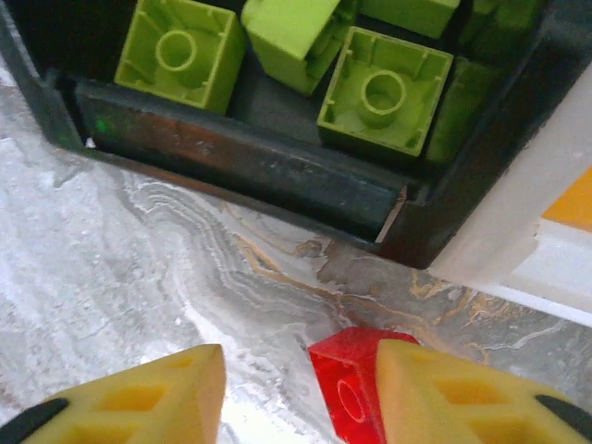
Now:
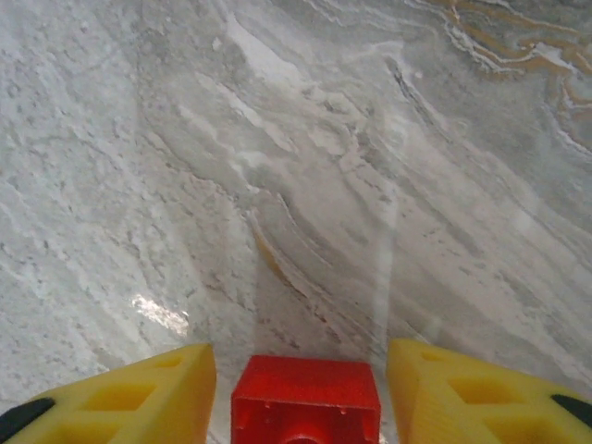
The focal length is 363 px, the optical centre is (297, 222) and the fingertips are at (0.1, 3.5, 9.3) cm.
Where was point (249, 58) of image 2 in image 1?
[201, 331]
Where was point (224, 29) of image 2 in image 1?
[183, 311]
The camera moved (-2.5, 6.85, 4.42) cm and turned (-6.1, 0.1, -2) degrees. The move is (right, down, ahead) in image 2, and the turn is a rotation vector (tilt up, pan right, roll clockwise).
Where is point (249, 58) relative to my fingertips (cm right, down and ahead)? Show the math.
Same point in image 1: (201, 331)
Lens distortion: small
Corrected for the turn = (201, 331) rotated by (6.1, -0.1, 2) degrees = (200, 287)
Shift in y = 287 - 58 = 229 px
Pixels from centre = 287 - 222 = 65 px
Depth = (focal length · move down - pixels from centre · move ahead) / shift = (363 · 6.85 - 65 · 4.42) / 229 = (2486.55 - 287.3) / 229 = 2199.25 / 229 = 9.6 cm
Right of the camera = (x - centre x) · depth / focal length = (249 - 297) · 9.6 / 363 = -1.3 cm
Down from the camera = (y - centre y) · depth / focal length = (58 - 222) · 9.6 / 363 = -4.3 cm
Offset = (right, down, depth) - fingertips = (-1.3, -4.3, 9.6) - (0.1, 3.5, 9.3) = (-1.4, -7.8, 0.3) cm
Would the fingertips close on that exact spot? no
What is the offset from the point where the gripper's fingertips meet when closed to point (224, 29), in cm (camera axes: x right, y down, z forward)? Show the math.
Same point in image 1: (183, 311)
Lens distortion: small
Corrected for the turn = (183, 311) rotated by (6.1, -0.1, 2) degrees = (182, 267)
Shift in y = 267 - 29 = 238 px
Pixels from centre = 267 - 222 = 45 px
Depth = (focal length · move down - pixels from centre · move ahead) / shift = (363 · 6.85 - 45 · 4.42) / 238 = (2486.55 - 198.9) / 238 = 2287.65 / 238 = 9.6 cm
Right of the camera = (x - centre x) · depth / focal length = (224 - 297) · 9.6 / 363 = -1.9 cm
Down from the camera = (y - centre y) · depth / focal length = (29 - 222) · 9.6 / 363 = -5.1 cm
Offset = (right, down, depth) - fingertips = (-1.9, -5.1, 9.6) - (0.1, 3.5, 9.3) = (-2.0, -8.6, 0.3) cm
Would the fingertips close on that exact spot? no
